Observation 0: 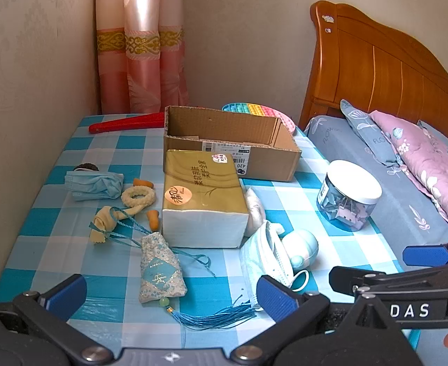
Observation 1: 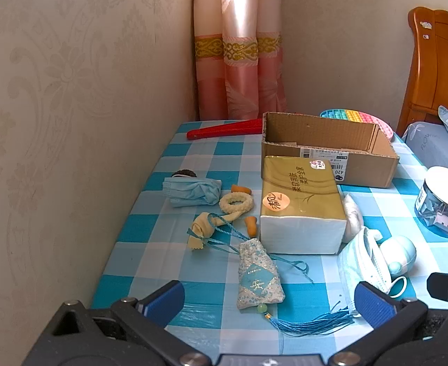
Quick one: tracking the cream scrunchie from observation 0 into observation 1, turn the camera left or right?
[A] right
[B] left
A
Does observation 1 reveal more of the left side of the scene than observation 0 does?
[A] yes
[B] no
A
